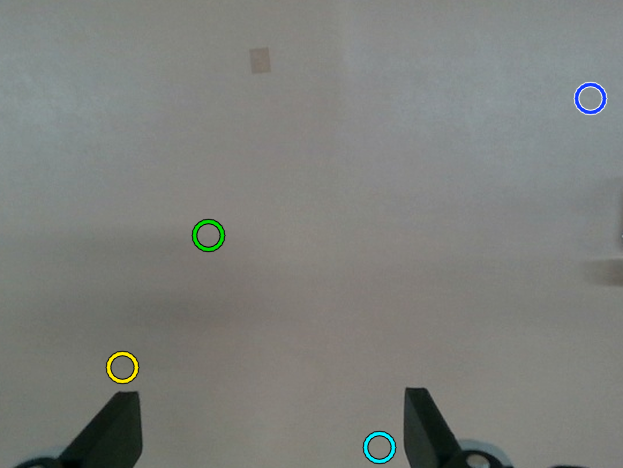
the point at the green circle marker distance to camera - 58 centimetres
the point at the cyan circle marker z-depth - 62 centimetres
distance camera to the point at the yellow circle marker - 60 centimetres
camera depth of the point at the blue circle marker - 55 centimetres
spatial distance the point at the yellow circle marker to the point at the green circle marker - 22 centimetres
